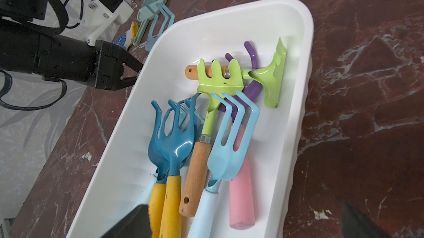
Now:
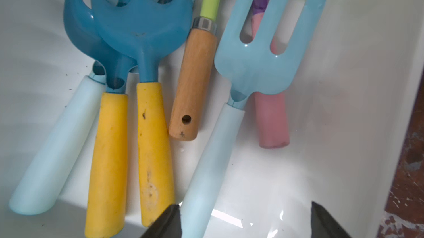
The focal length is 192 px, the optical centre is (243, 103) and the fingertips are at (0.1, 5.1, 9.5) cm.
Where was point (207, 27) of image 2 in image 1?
[203, 140]
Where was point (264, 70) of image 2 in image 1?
[228, 163]
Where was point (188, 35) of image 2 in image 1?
[193, 146]
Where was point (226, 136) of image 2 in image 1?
[204, 213]
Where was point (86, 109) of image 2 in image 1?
[148, 193]
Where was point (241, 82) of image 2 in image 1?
[217, 172]
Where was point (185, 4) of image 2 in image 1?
[191, 130]
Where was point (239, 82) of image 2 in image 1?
[217, 172]
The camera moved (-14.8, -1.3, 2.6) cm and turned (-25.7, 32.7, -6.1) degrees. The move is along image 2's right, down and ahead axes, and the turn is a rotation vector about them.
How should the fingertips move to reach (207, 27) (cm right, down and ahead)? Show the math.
In image 1: (203, 140)
Lens distortion: small
Corrected for the turn = (203, 140) rotated by (25.7, -32.7, 6.1) degrees = (49, 32)
Parallax in x = 49 - 207 = -158 px
Pixels from centre = 49 - 243 = -194 px
Depth = (focal length * move right - pixels from centre * move ahead) / parallax = (192 * (-14.8) - (-194) * 2.6) / (-158) = (-2841.6 - (-504.4)) / (-158) = -2337.2 / (-158) = 14.8 cm
Right of the camera ~ -2.8 cm
Down from the camera ~ -5.5 cm
Offset = (right, down, depth) - fingertips = (-2.8, -5.5, 14.8) - (0.1, 5.1, 9.5) = (-2.9, -10.6, 5.3) cm
Between the fingers? no
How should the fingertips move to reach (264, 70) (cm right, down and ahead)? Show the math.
In image 1: (228, 163)
Lens distortion: small
Corrected for the turn = (228, 163) rotated by (25.7, -32.7, 6.1) degrees = (96, 67)
Parallax in x = 96 - 264 = -168 px
Pixels from centre = 96 - 243 = -147 px
Depth = (focal length * move right - pixels from centre * move ahead) / parallax = (192 * (-14.8) - (-147) * 2.6) / (-168) = (-2841.6 - (-382.2)) / (-168) = -2459.4 / (-168) = 14.6 cm
Right of the camera ~ 1.6 cm
Down from the camera ~ -2.3 cm
Offset = (right, down, depth) - fingertips = (1.6, -2.3, 14.6) - (0.1, 5.1, 9.5) = (1.5, -7.4, 5.1) cm
Between the fingers? no
